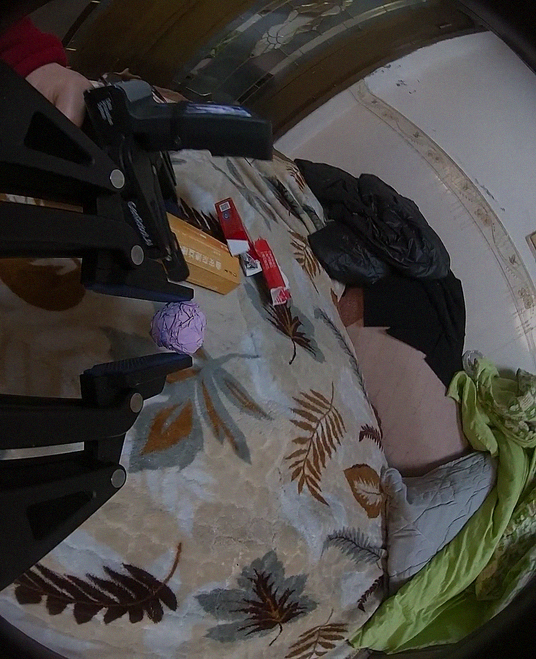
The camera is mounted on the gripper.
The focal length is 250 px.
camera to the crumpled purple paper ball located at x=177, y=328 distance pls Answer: 112 mm
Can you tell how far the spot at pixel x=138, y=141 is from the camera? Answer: 105 mm
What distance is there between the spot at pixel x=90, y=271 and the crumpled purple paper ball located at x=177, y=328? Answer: 53 mm
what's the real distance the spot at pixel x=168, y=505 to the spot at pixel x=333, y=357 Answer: 333 mm
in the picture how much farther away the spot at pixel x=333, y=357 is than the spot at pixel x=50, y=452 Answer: 321 mm
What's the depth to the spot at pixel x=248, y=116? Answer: 108 mm
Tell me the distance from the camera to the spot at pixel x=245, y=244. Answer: 276 mm
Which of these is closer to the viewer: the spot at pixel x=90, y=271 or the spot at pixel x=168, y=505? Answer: the spot at pixel x=90, y=271
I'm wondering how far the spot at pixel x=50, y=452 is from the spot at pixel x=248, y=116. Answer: 201 mm
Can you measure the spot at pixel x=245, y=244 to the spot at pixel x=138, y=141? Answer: 180 mm
